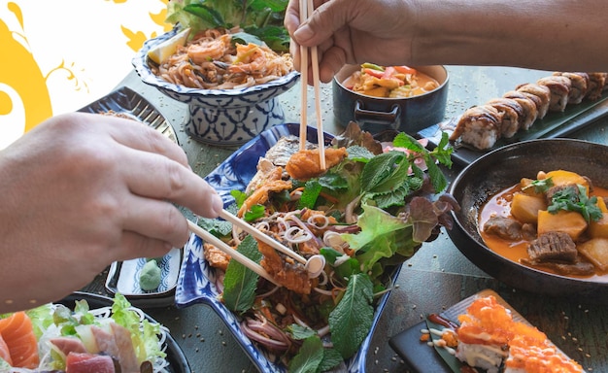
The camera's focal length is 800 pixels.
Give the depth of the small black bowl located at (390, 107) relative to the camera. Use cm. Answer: 91.5 cm
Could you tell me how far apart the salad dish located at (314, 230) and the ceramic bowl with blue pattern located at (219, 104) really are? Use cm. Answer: 23.2 cm
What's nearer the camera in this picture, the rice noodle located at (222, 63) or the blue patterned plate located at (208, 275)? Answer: the blue patterned plate
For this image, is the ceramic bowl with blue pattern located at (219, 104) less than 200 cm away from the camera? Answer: yes
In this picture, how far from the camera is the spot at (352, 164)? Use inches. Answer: 30.5 in
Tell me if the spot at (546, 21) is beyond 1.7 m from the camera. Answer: no
